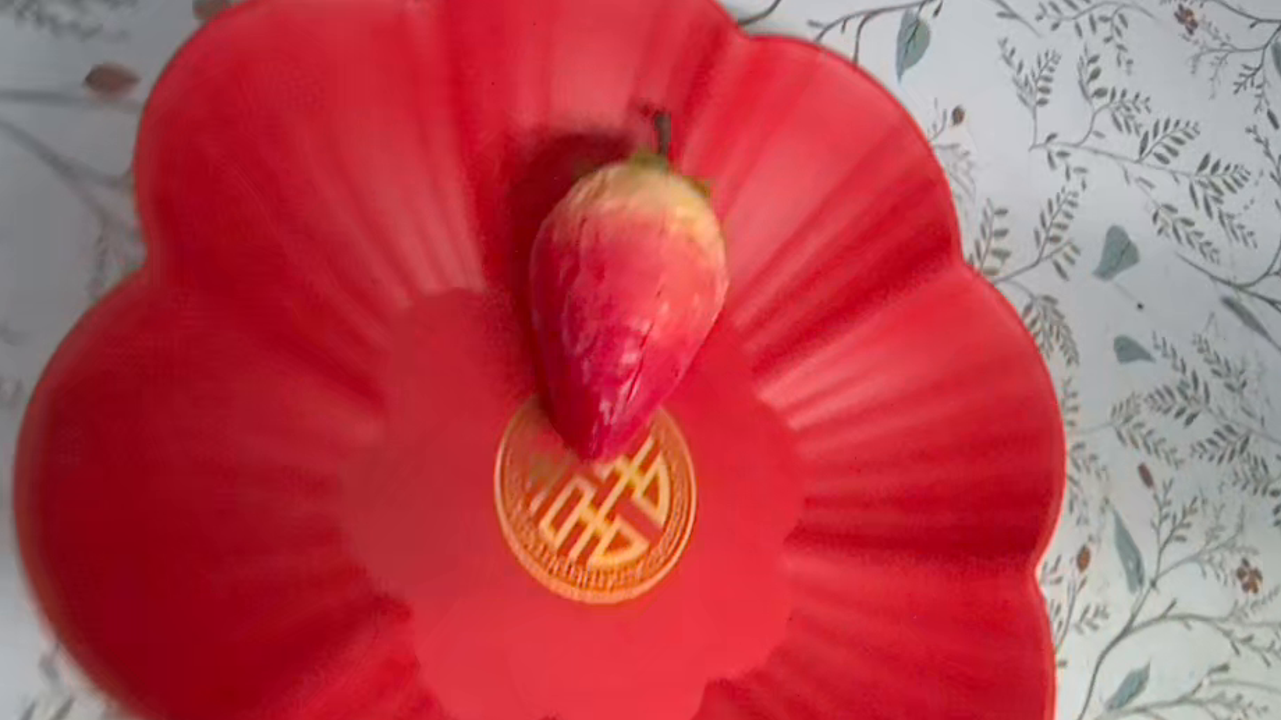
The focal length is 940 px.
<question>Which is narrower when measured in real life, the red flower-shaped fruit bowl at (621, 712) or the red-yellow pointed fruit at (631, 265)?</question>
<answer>The red-yellow pointed fruit</answer>
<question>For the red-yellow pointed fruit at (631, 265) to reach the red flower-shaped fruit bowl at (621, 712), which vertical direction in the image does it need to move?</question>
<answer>Down</answer>
